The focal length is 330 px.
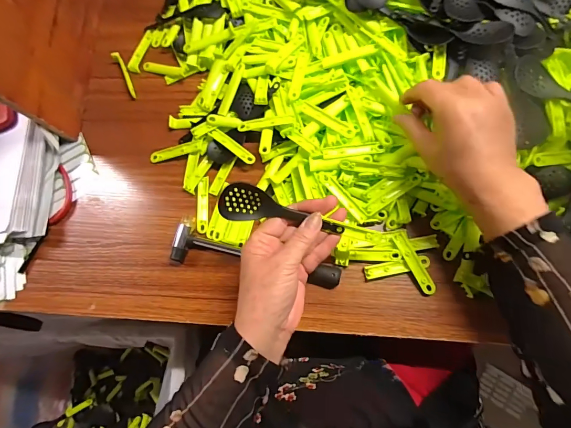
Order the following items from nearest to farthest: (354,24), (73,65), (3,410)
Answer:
(354,24) → (73,65) → (3,410)

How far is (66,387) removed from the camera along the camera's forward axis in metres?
1.003

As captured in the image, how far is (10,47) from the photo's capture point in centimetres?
38.2

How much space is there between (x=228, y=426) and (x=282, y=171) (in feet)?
0.918

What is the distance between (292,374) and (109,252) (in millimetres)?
286

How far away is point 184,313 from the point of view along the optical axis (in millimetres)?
400

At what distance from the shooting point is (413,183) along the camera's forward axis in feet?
1.297

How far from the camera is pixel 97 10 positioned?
520mm

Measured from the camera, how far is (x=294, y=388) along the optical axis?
400 millimetres

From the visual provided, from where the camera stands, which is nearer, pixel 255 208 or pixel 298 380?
pixel 255 208

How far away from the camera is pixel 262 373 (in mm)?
297

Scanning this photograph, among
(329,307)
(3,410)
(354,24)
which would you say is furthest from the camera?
(3,410)

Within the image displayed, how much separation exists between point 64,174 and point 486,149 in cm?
51.5

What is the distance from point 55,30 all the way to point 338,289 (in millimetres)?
507

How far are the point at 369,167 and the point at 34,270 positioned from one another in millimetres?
454

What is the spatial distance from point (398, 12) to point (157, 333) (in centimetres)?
61.7

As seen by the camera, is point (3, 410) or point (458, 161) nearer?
point (458, 161)

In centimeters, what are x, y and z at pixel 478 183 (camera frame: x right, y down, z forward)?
(17.7, -2.8, 30.4)

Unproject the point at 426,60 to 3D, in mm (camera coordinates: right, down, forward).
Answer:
(165, -179, 388)

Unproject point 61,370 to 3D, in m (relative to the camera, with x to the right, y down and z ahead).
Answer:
(-0.668, 0.468, 0.990)

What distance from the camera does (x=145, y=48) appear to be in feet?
1.640

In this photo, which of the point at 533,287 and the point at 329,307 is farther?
the point at 329,307

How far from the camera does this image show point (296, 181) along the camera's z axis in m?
0.412
